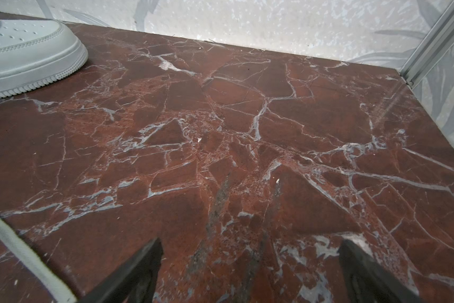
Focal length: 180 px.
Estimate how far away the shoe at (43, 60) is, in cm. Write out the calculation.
True size ≈ 8.5 cm
Edges: (43, 20), (43, 85)
Apparent size = 85 − 20 = 65 px
Depth = focal length × true size ÷ apparent size = 180 × 8.5 ÷ 65 = 23.5 cm
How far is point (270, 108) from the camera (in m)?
0.262
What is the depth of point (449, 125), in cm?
32.5
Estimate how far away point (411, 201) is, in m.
0.194
